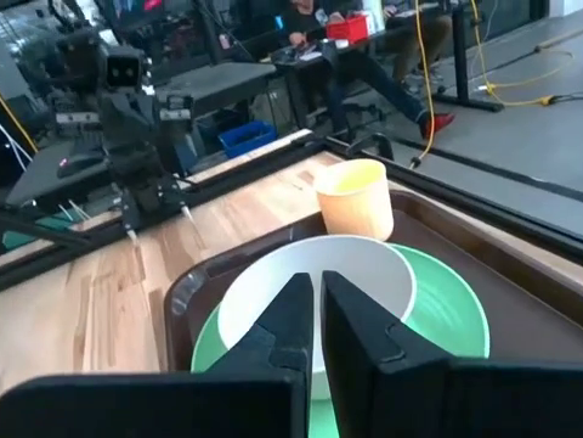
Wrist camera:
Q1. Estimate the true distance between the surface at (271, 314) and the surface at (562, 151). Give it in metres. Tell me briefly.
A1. Best guess: 2.78 m.

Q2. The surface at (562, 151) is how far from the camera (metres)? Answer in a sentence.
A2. The depth is 2.33 m.

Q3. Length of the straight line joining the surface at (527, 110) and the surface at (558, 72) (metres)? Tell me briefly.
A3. roughly 0.78 m

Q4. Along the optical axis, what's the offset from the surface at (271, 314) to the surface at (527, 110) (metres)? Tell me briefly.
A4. Just about 2.87 m.

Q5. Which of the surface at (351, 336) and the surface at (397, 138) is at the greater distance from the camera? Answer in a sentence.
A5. The surface at (397, 138), it's more distant.

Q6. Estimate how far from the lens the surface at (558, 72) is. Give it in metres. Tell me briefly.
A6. 3.37 m, roughly.

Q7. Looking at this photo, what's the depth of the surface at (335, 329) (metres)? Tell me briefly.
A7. 0.08 m from the camera.

